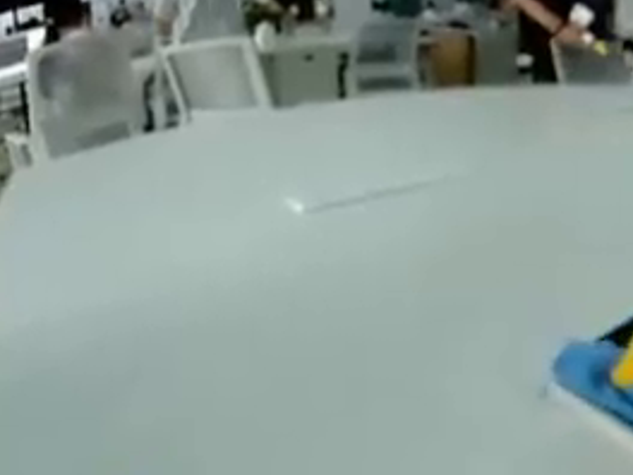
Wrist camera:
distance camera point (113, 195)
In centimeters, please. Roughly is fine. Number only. 77
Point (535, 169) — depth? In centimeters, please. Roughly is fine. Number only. 75
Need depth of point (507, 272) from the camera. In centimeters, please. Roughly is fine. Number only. 47
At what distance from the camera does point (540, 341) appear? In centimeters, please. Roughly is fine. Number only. 37
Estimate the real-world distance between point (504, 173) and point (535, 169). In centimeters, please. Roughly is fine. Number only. 7
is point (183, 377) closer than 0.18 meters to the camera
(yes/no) no
